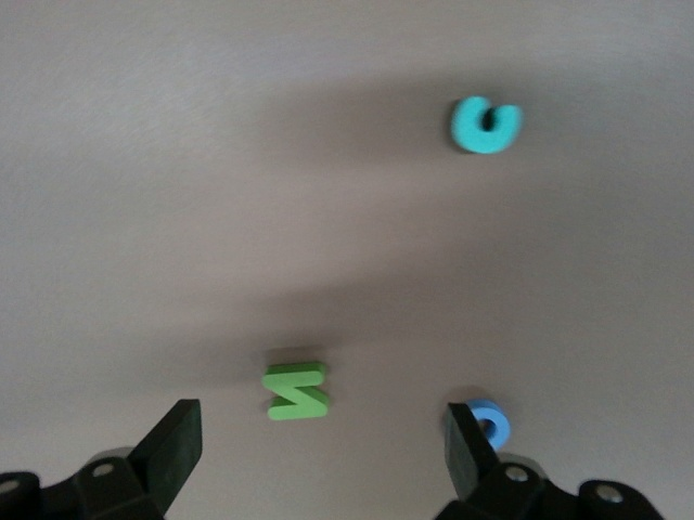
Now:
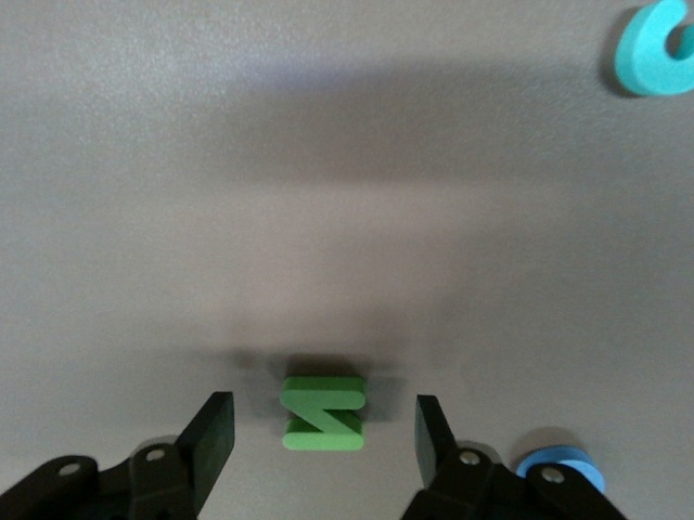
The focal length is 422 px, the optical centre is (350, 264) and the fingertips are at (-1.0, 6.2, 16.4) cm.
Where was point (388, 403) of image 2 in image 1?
[342, 377]
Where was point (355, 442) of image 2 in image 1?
[321, 410]
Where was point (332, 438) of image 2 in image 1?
[304, 408]
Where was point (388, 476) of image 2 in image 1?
[351, 434]
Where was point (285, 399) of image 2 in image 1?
[265, 381]
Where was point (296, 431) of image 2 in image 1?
[276, 405]
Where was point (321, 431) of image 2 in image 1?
[295, 404]
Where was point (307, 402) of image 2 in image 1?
[281, 382]
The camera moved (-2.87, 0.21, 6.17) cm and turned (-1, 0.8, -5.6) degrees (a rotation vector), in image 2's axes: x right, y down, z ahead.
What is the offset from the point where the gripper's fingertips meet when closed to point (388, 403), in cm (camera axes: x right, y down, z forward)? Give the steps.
Same point in image 1: (342, 377)
Lens distortion: small
Corrected for the turn = (342, 377) rotated by (1, -0.8, 5.6) degrees = (326, 368)
Shift in x = 326 − 388 = -62 px
Pixels from centre = 326 − 350 = -24 px
Depth = (focal length × move right − pixels from centre × move ahead) / shift = (422 × (-2.87) − (-24) × 6.17) / (-62) = (-1211.14 − (-148.08)) / (-62) = -1063.06 / (-62) = 17.1 cm
Right of the camera = (x − centre x) × depth / focal length = (388 − 350) × 17.1 / 422 = 1.5 cm
Down from the camera = (y − centre y) × depth / focal length = (403 − 264) × 17.1 / 422 = 5.6 cm
From the fingertips = (right, down, depth) − fingertips = (1.5, 5.6, 17.1) − (-1.0, 6.2, 16.4) = (2.5, -0.6, 0.7) cm
Would closing now pinch that exact spot? maybe
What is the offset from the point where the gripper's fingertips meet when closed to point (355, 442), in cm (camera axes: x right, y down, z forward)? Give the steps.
Same point in image 1: (321, 410)
Lens distortion: small
Corrected for the turn = (321, 410) rotated by (1, -0.8, 5.6) degrees = (302, 398)
Shift in x = 302 − 355 = -53 px
Pixels from centre = 302 − 350 = -48 px
Depth = (focal length × move right − pixels from centre × move ahead) / shift = (422 × (-2.87) − (-48) × 6.17) / (-53) = (-1211.14 − (-296.16)) / (-53) = -914.98 / (-53) = 17.3 cm
Right of the camera = (x − centre x) × depth / focal length = (355 − 350) × 17.3 / 422 = 0.2 cm
Down from the camera = (y − centre y) × depth / focal length = (442 − 264) × 17.3 / 422 = 7.3 cm
From the fingertips = (right, down, depth) − fingertips = (0.2, 7.3, 17.3) − (-1.0, 6.2, 16.4) = (1.2, 1.1, 0.9) cm
Would closing now pinch that exact spot? maybe
